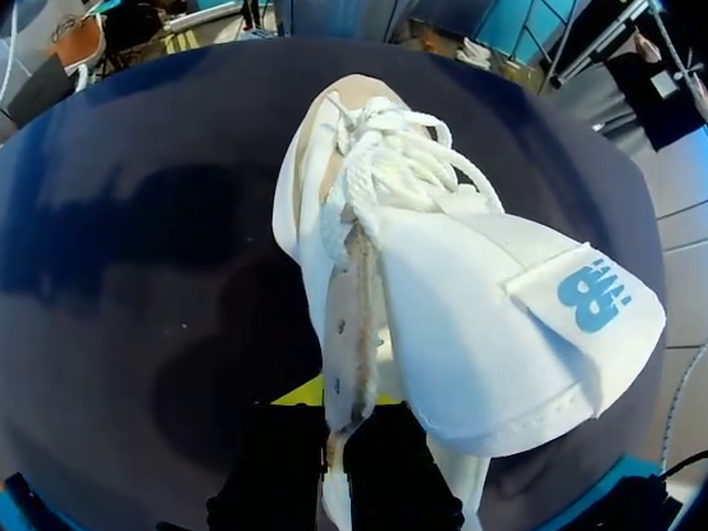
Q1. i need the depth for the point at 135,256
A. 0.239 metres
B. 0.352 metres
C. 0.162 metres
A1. C

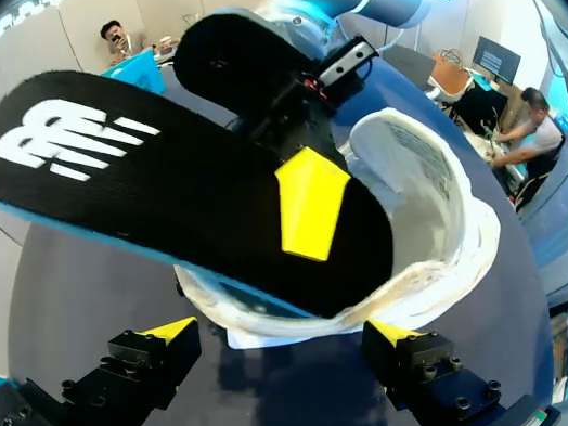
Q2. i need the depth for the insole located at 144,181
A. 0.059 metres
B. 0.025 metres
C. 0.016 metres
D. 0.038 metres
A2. A

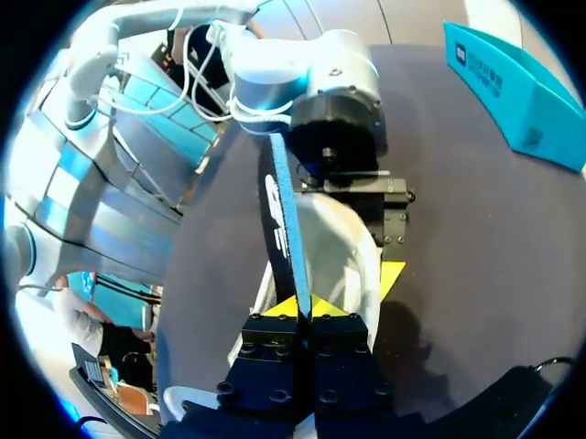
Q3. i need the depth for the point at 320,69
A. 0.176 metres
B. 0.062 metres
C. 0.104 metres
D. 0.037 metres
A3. A

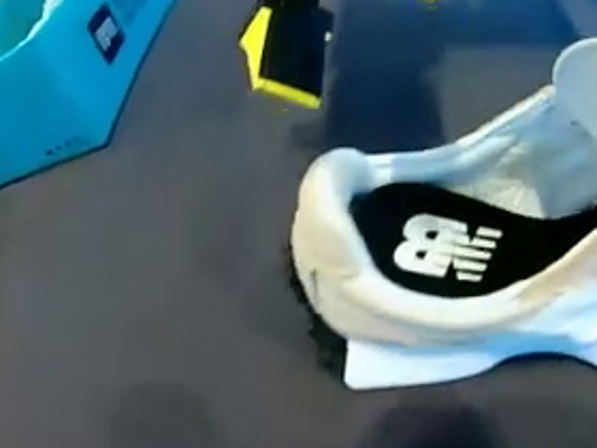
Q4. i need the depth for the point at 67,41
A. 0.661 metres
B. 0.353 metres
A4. B

